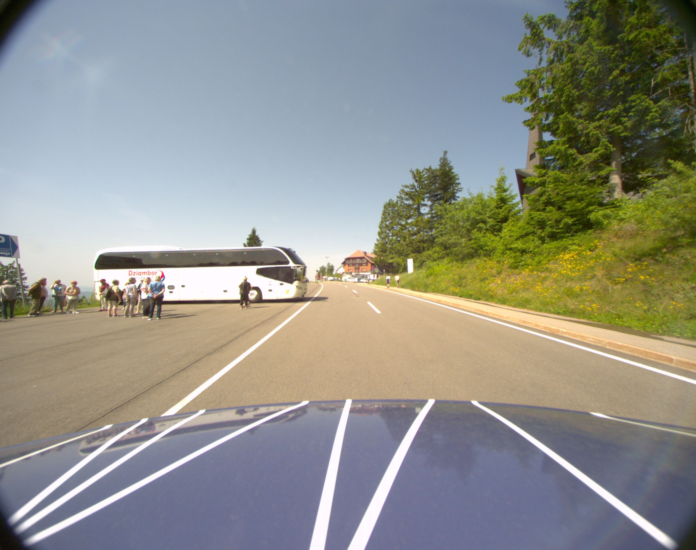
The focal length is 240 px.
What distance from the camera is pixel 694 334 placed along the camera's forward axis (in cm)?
552

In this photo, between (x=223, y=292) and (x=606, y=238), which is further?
(x=223, y=292)

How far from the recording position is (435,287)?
2066cm

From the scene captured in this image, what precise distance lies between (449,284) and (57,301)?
23.4 meters

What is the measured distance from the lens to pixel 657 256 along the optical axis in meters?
8.19

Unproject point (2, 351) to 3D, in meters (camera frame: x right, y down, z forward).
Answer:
(-8.66, 1.85, 6.11)

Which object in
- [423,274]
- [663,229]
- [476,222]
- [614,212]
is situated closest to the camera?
[663,229]

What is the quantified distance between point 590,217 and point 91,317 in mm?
23329

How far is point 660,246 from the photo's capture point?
27.6ft

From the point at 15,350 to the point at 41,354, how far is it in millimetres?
1324

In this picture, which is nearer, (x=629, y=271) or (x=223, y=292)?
(x=629, y=271)

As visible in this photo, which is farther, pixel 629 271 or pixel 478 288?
pixel 478 288

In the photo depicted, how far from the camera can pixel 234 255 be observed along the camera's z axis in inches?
572

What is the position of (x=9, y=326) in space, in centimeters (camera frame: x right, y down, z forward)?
(-1328, 189, 956)

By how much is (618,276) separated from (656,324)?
3.22 m

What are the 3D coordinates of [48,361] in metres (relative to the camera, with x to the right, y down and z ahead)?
(-6.55, 1.81, 5.32)

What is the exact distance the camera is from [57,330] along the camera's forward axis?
8.44m

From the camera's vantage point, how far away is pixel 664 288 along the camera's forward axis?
7.27 m

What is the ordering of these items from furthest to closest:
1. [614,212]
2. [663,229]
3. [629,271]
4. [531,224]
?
[531,224] > [614,212] > [629,271] > [663,229]

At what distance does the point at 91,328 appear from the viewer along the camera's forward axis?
8.84 m

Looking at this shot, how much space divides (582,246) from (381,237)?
46655 millimetres

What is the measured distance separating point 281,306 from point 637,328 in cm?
1353

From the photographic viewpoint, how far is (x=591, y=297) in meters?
8.64
